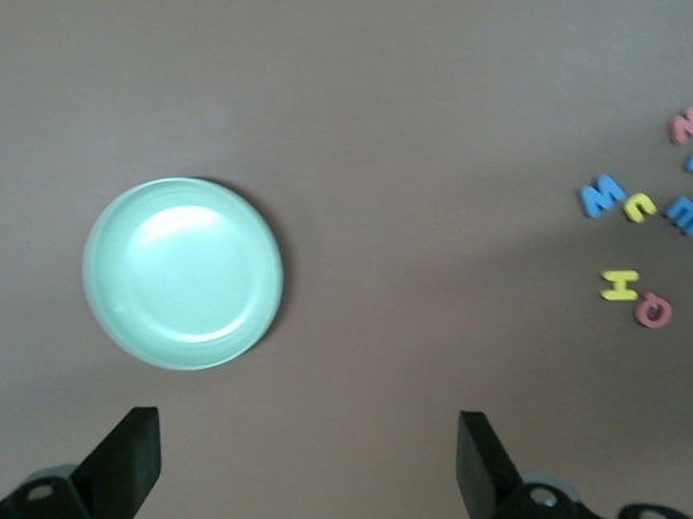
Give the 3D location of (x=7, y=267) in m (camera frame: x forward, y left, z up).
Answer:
(0.541, 0.368, -0.009)

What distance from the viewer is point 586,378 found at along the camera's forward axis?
1.785 feet

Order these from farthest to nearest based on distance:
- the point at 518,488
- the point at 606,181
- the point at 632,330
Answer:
the point at 632,330 > the point at 606,181 > the point at 518,488

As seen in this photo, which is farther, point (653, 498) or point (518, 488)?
point (653, 498)

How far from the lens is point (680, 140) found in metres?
0.492

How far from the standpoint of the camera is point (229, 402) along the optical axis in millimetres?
560

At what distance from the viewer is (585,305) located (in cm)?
53.0

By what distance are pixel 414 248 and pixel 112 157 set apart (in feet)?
1.068

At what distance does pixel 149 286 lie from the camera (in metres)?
0.535

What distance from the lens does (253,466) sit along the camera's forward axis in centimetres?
57.4

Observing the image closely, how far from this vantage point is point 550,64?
19.20 inches

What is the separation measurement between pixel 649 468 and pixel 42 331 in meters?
0.685

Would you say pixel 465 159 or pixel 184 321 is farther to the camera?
pixel 184 321

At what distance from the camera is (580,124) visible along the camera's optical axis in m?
0.497

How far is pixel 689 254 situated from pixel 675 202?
59mm

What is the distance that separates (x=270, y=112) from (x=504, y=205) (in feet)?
0.833

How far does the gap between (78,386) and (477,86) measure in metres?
0.534

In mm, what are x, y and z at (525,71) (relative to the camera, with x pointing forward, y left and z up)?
(489, -175, 185)

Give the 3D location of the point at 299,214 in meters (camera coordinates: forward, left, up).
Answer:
(0.521, 0.048, 0.047)

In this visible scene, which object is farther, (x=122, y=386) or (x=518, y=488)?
(x=122, y=386)

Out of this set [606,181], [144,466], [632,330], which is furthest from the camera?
[632,330]

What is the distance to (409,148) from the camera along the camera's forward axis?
50.5 centimetres
